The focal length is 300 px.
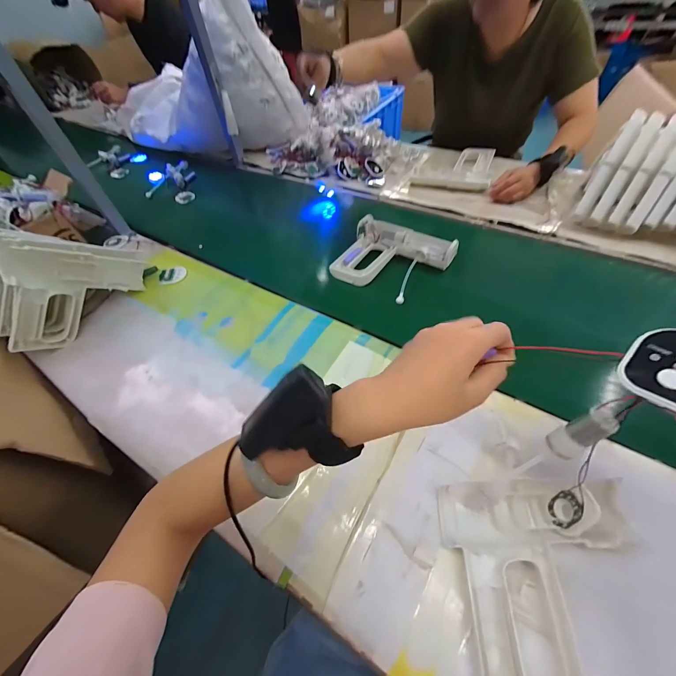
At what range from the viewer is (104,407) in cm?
50.8

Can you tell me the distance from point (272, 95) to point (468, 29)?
547 millimetres

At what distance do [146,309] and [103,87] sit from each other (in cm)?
121.3

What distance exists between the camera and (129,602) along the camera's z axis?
0.190m

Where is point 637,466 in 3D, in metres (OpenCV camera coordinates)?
(0.355, 0.153, 0.358)

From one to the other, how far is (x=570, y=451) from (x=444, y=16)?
1.030m

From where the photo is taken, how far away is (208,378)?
1.613ft

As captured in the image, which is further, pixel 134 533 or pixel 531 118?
pixel 531 118

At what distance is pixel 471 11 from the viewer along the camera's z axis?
71.7 cm

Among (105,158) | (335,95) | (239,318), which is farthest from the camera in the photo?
(335,95)

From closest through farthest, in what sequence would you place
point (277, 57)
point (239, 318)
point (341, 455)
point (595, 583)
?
point (341, 455) → point (595, 583) → point (239, 318) → point (277, 57)

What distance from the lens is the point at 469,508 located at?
1.169ft

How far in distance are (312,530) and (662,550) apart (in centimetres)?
37.3

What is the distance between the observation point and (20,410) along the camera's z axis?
1.679 feet

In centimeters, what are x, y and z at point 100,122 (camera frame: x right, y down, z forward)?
(-97.4, -88.5, 123.6)

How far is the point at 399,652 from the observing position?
0.296 meters

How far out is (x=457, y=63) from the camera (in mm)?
823

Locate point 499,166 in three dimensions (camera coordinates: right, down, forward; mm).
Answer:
(450, -479, 841)

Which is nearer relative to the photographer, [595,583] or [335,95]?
[595,583]

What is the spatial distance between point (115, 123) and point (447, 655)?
170.3 centimetres

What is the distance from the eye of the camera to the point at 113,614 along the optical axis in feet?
0.610

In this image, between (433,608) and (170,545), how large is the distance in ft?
0.883

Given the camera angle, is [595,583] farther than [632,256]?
No
